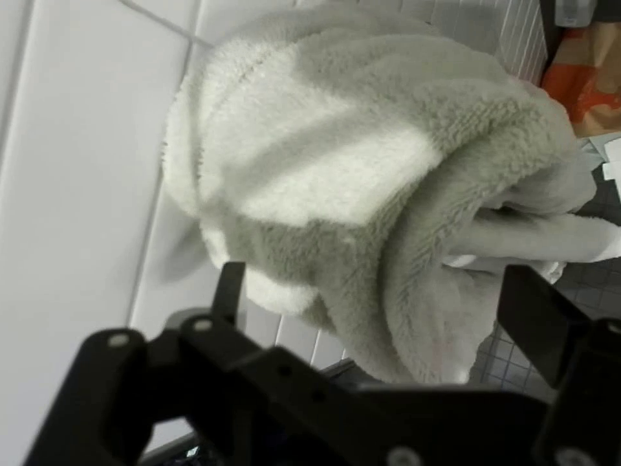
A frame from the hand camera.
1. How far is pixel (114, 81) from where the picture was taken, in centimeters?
18.7 centimeters.
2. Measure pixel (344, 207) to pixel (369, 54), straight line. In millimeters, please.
63 millimeters.
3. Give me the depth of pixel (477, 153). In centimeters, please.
16.4 centimeters.
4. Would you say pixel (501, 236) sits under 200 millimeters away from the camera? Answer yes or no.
No.
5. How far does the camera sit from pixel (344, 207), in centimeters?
17.4 centimeters.
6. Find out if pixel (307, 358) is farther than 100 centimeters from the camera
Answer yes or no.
No.
